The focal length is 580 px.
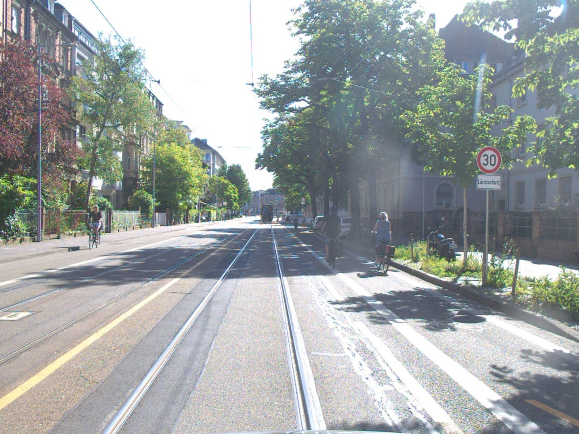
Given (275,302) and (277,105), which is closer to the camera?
(275,302)

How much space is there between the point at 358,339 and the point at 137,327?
299 centimetres

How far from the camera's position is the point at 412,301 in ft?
36.1

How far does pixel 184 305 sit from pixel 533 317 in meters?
5.68

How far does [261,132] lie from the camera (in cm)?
5180

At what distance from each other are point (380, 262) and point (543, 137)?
7934 millimetres

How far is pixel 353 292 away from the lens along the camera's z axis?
11.7 m

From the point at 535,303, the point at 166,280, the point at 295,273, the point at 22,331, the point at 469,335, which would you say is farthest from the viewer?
the point at 295,273

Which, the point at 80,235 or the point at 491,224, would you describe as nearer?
the point at 491,224

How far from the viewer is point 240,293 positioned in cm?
1139

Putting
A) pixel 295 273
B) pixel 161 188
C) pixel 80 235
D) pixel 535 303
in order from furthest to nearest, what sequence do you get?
pixel 161 188
pixel 80 235
pixel 295 273
pixel 535 303

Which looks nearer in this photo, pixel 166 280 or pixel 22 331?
pixel 22 331

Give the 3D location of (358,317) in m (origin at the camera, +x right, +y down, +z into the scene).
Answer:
(1.06, 1.45, 8.93)

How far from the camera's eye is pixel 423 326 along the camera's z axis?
334 inches

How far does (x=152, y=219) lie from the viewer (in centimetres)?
5449

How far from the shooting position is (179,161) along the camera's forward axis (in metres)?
65.2

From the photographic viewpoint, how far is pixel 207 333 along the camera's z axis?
24.7 feet

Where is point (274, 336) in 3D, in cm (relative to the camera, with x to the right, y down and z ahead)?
(-19, 145, 745)

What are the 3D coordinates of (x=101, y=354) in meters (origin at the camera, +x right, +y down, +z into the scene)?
(-2.04, 1.42, 6.34)

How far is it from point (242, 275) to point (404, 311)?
587cm

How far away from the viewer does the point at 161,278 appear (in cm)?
1383

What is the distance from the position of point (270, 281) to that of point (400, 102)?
746 inches

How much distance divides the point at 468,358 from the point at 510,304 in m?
4.09
